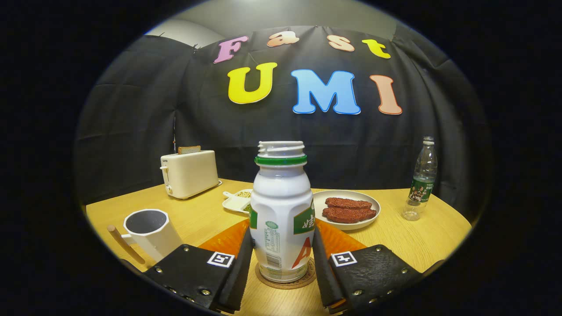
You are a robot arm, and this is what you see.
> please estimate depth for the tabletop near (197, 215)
It's roughly 0.328 m from the lens.
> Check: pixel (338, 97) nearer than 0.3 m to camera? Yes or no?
no
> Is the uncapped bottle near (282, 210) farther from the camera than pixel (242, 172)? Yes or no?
no
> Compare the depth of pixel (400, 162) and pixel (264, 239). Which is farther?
That's pixel (400, 162).
